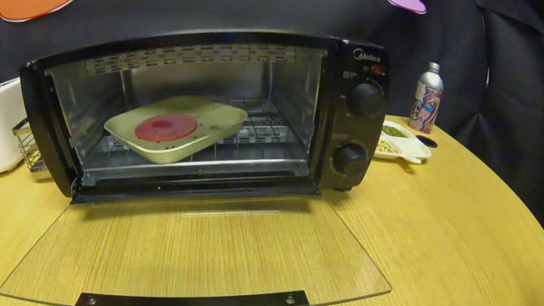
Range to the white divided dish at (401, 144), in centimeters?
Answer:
43.5 centimeters
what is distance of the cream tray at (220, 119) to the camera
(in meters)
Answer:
0.327 meters
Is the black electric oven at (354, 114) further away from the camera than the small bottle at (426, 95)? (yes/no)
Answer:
No
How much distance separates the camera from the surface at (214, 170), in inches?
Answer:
10.9 inches
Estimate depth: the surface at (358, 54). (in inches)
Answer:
8.3 inches
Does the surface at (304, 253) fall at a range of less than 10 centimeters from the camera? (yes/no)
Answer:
No
